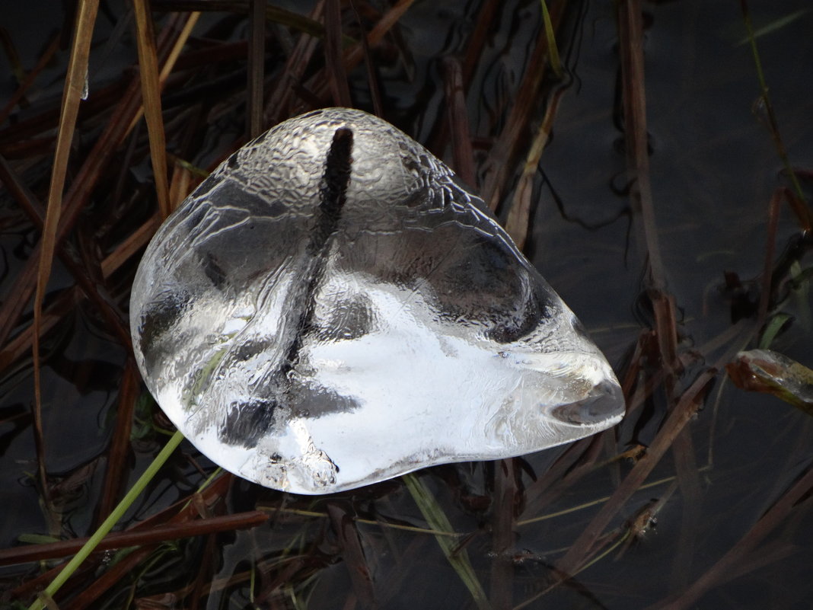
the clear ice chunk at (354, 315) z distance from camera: 241 millimeters.
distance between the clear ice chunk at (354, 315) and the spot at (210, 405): 34 millimeters.
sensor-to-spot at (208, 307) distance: 245 millimeters.
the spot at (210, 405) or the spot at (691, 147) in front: The spot at (210, 405).
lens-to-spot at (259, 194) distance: 246 millimeters.
